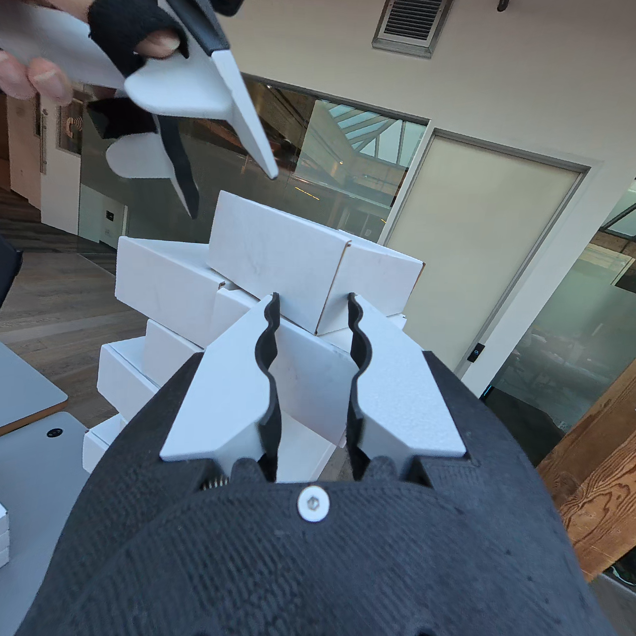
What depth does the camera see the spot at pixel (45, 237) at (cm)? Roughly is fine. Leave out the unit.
376
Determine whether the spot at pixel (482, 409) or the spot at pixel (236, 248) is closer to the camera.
spot at pixel (482, 409)
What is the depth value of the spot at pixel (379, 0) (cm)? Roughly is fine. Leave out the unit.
174
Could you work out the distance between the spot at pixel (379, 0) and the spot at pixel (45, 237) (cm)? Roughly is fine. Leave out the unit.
479
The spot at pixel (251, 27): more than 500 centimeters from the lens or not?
nope
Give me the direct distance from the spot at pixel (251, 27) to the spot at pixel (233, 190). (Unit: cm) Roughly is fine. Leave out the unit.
119
